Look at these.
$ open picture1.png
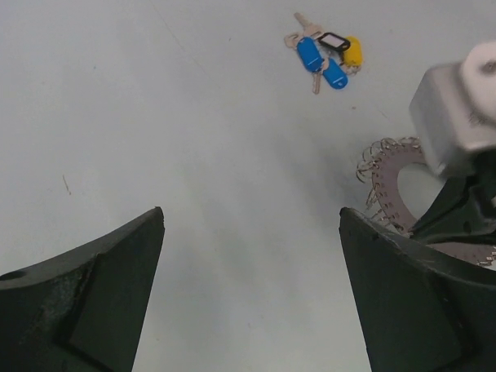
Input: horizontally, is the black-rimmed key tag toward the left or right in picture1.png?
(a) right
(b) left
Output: a
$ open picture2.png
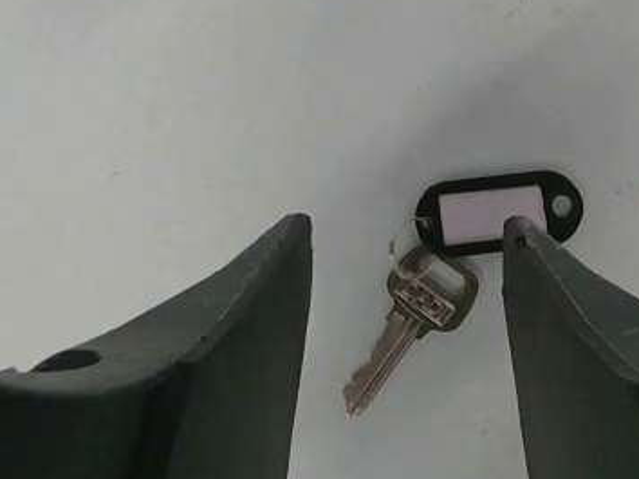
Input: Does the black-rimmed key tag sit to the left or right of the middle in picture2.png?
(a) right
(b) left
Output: a
